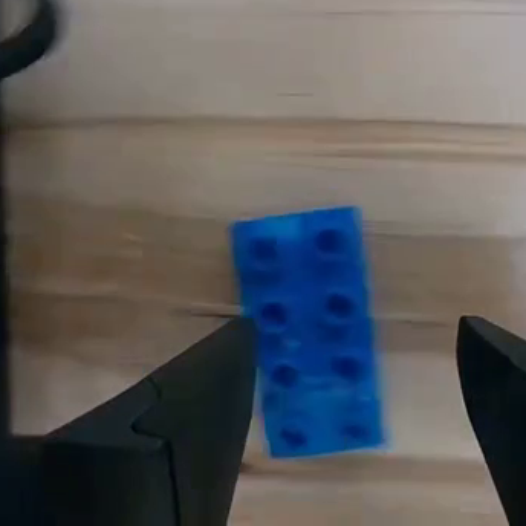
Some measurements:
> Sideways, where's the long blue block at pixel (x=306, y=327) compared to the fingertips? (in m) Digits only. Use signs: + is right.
-0.013
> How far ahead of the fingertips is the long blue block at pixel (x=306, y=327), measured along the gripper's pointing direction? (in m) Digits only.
0.018
